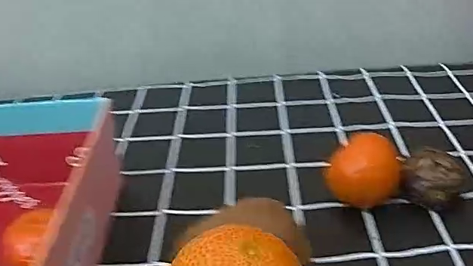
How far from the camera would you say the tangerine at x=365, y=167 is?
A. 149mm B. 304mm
B
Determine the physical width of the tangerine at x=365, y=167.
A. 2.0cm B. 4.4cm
B
